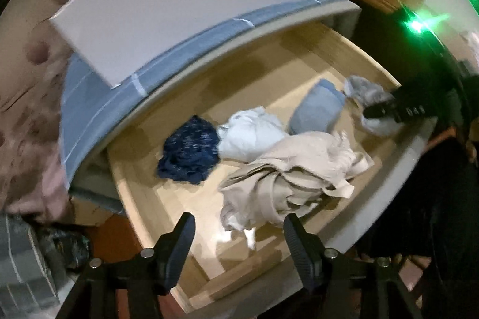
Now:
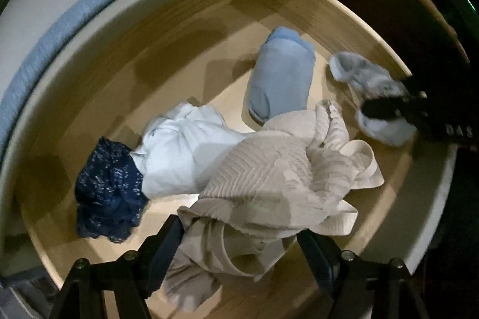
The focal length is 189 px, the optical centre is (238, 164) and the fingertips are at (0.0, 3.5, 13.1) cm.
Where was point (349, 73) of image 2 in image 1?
[355, 90]
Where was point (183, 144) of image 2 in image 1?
[253, 129]
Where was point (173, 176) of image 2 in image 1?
[242, 145]
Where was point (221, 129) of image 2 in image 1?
[279, 129]
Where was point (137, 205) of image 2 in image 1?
[211, 161]
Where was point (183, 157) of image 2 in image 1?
[250, 136]
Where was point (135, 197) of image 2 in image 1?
[212, 155]
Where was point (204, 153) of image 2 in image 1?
[264, 138]
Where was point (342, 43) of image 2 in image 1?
[352, 70]
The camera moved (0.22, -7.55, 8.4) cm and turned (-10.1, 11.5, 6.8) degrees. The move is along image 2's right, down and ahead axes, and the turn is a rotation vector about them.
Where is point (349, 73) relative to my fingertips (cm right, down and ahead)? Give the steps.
Same point in image 1: (355, 90)
Lens distortion: too large to triangulate
Depth ≈ 15.8 cm
Right of the camera ≈ 11.8 cm
Down from the camera ≈ -9.8 cm
Offset = (right, down, depth) - fingertips = (11.8, -9.8, 15.8) - (0.0, 3.5, 13.1) = (11.8, -13.3, 2.7) cm
Would the fingertips close on that exact spot? no
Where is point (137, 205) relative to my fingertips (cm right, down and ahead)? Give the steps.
Same point in image 1: (211, 161)
Lens distortion: too large to triangulate
Depth ≈ 14.5 cm
Right of the camera ≈ -8.9 cm
Down from the camera ≈ 3.6 cm
Offset = (right, down, depth) - fingertips = (-8.9, 3.6, 14.5) - (0.0, 3.5, 13.1) = (-8.9, 0.1, 1.4) cm
Would the fingertips close on that exact spot? no
